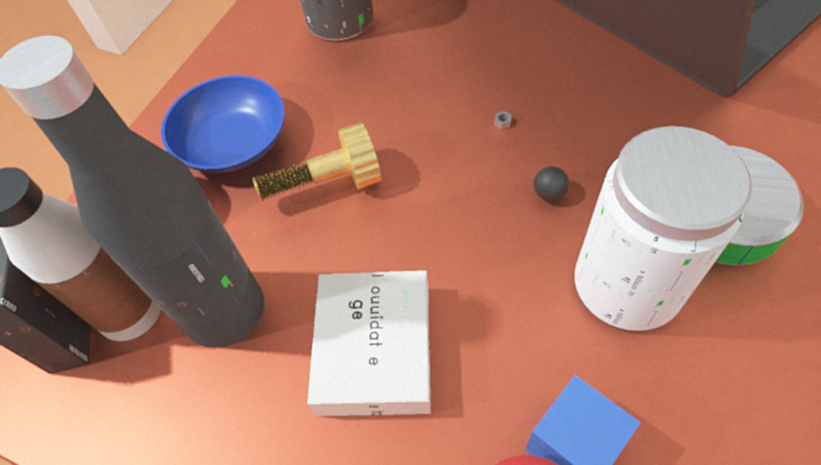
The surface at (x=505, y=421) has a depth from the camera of 38.4 cm.
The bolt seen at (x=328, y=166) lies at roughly 46.2 cm from the camera.
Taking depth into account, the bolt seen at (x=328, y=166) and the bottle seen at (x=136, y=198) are 18.5 cm apart.
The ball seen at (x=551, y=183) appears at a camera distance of 44.9 cm.
